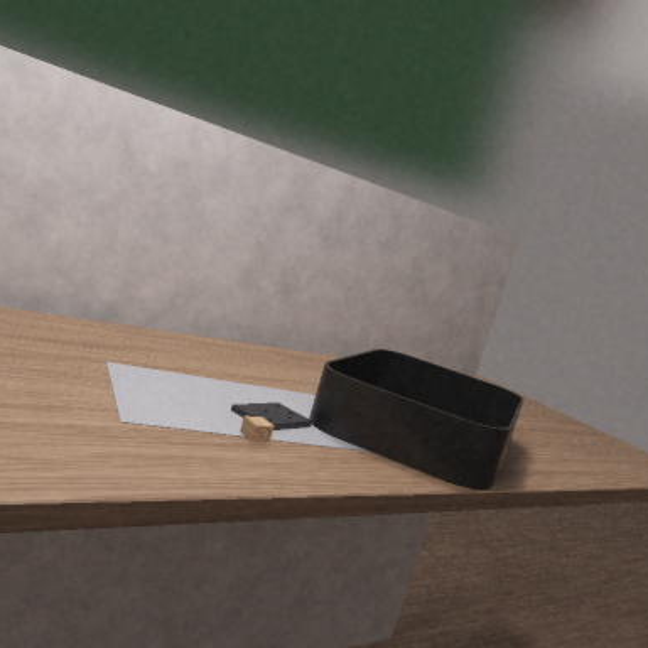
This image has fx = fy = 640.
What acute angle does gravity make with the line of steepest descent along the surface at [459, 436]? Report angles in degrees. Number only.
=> 0
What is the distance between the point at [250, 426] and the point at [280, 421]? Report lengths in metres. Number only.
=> 0.083
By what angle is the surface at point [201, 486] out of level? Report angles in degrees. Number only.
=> 0
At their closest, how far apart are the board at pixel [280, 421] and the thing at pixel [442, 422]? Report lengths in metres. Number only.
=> 0.008
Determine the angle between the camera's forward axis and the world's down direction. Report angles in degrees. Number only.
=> 82
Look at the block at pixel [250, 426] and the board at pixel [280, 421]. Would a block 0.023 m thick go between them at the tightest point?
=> No
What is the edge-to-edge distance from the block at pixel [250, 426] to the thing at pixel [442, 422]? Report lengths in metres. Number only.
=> 0.115
